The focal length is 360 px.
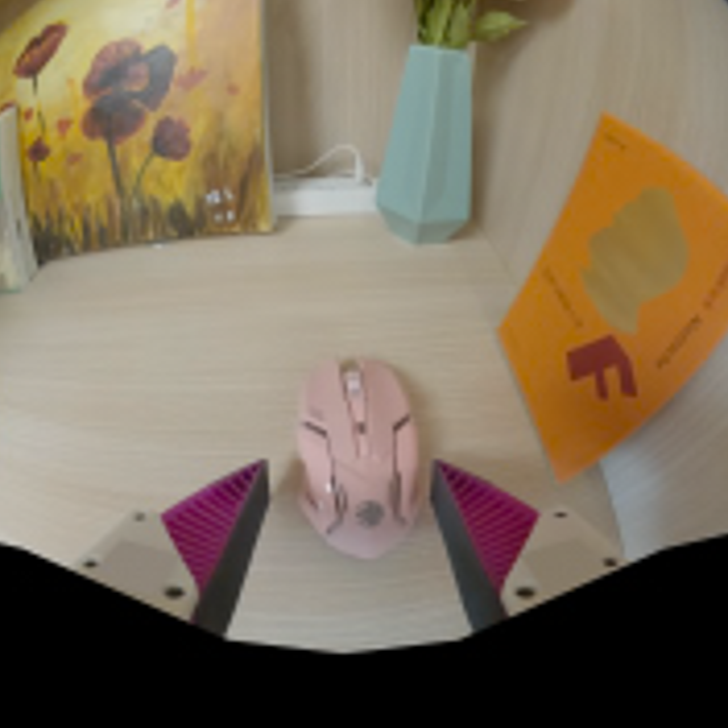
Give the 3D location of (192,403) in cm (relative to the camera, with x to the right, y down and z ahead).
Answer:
(-11.7, 2.9, 22.8)

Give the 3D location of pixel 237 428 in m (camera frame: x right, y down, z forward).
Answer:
(-0.080, 0.042, 0.220)

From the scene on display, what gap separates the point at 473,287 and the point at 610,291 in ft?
0.549

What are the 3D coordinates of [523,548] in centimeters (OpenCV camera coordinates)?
(4.7, 5.6, 8.9)

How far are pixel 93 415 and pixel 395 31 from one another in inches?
18.61

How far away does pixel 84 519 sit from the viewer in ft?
0.534

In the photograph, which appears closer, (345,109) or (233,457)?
(233,457)

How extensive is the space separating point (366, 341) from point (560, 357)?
0.140 metres

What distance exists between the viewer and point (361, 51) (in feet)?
0.931

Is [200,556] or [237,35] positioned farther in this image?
[237,35]

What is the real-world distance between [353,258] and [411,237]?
0.206ft

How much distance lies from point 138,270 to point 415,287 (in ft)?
0.914

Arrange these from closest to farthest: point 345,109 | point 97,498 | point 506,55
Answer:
point 97,498 → point 506,55 → point 345,109

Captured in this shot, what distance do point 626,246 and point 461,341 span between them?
0.509 ft

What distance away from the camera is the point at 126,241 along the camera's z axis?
321 millimetres

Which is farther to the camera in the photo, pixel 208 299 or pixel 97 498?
pixel 208 299

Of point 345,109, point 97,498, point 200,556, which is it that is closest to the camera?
point 200,556

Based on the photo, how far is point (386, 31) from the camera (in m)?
0.265

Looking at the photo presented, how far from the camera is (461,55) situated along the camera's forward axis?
0.656 ft

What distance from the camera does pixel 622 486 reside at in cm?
18.5

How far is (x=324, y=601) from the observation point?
0.160 metres

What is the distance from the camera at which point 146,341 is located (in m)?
0.257

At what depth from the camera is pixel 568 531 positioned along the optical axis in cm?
9.1
